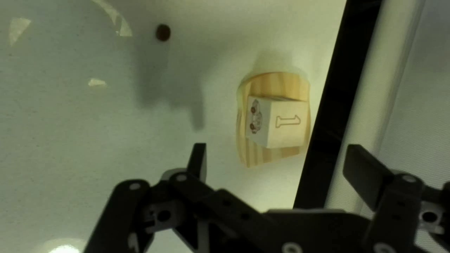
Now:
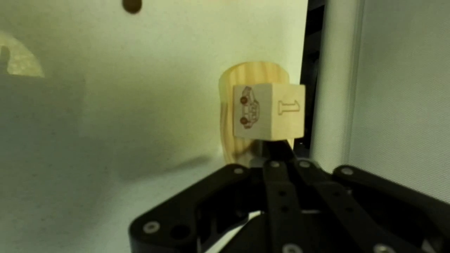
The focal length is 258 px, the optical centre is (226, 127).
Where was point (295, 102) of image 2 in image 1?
[295, 117]
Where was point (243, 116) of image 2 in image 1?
[252, 123]
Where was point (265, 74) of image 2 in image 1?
[283, 85]
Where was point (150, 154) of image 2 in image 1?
[174, 145]
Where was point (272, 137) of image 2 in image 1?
[267, 146]
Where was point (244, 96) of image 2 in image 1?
[253, 107]
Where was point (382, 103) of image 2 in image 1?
[419, 116]
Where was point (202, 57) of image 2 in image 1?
[222, 71]
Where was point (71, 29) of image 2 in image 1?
[121, 57]
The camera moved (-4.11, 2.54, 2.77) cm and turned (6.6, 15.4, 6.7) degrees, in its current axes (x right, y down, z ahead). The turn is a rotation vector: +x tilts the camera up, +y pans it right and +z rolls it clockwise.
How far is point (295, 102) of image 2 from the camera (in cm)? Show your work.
Same point in image 1: (295, 117)
Lens distortion: small
Without the rotation = (295, 117) rotated by (-6.6, -15.4, -6.7) degrees = (224, 143)
Disparity in x = 224 - 295 = -71 px
Pixels from centre = 224 - 226 = -2 px
Depth = (focal length * move right - pixels from centre * move ahead) / disparity = (258 * (-4.11) - (-2) * 2.77) / (-71) = (-1060.38 - (-5.54)) / (-71) = -1054.84 / (-71) = 14.9 cm
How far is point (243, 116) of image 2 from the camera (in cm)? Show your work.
Same point in image 1: (252, 123)
Lens distortion: small
Without the rotation = (252, 123) rotated by (-6.6, -15.4, -6.7) degrees = (183, 154)
Disparity in x = 183 - 243 = -60 px
Pixels from centre = 183 - 226 = -43 px
Depth = (focal length * move right - pixels from centre * move ahead) / disparity = (258 * (-4.11) - (-43) * 2.77) / (-60) = (-1060.38 - (-119.11)) / (-60) = -941.27 / (-60) = 15.7 cm
